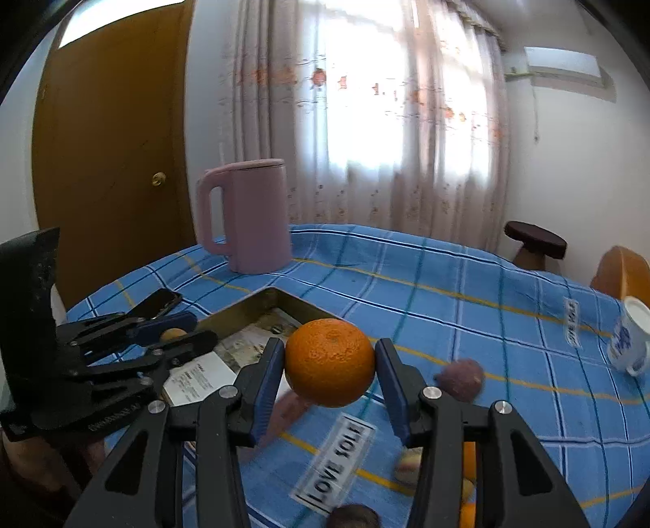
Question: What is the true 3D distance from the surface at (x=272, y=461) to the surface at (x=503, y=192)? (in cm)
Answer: Around 255.7 cm, point to point.

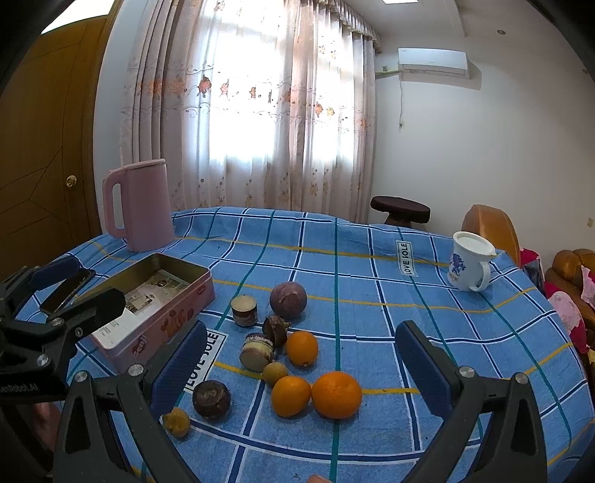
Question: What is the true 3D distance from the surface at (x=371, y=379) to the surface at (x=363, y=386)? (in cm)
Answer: Around 1.3 cm, point to point.

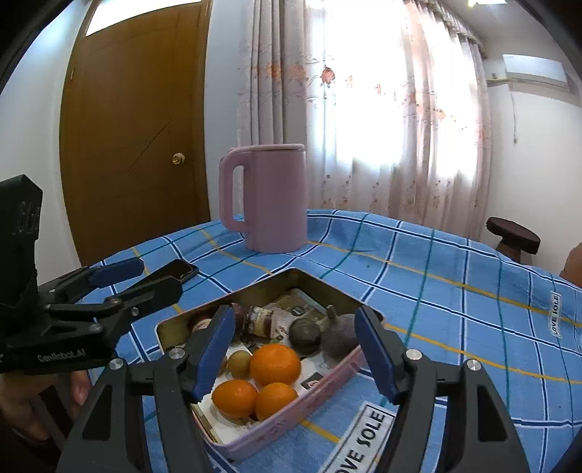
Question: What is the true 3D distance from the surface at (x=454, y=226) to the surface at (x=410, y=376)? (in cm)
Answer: Around 212.4 cm, point to point.

